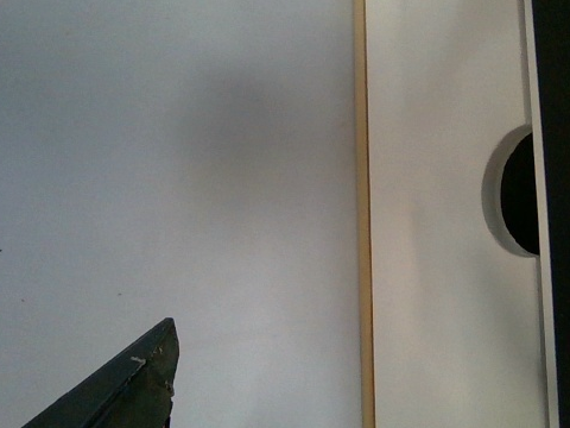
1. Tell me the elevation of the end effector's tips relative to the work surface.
around 12.7 cm
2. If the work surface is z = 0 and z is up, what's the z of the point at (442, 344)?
around 7.1 cm
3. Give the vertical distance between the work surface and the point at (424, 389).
around 5.8 cm
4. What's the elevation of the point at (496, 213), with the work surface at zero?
around 10.1 cm
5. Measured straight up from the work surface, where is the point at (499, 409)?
around 10.0 cm
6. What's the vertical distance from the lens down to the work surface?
around 21.8 cm
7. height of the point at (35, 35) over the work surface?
around 0.0 cm
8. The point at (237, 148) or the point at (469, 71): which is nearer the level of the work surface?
the point at (237, 148)
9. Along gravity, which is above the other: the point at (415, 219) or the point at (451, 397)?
the point at (451, 397)
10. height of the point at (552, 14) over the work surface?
around 15.4 cm
